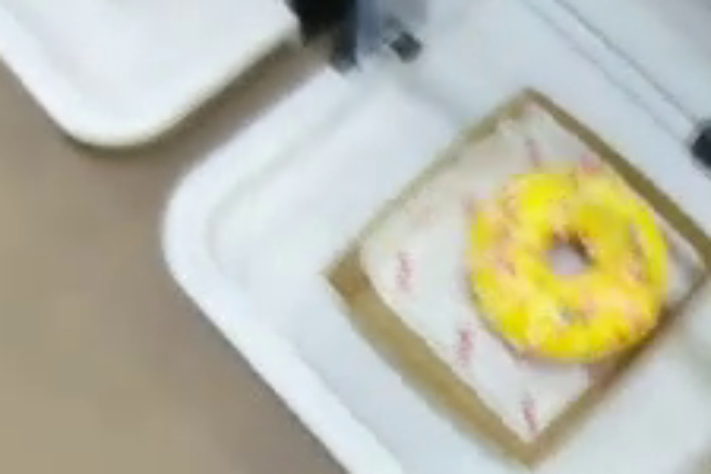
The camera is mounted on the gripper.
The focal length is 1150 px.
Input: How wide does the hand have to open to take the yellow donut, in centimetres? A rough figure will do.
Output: 9
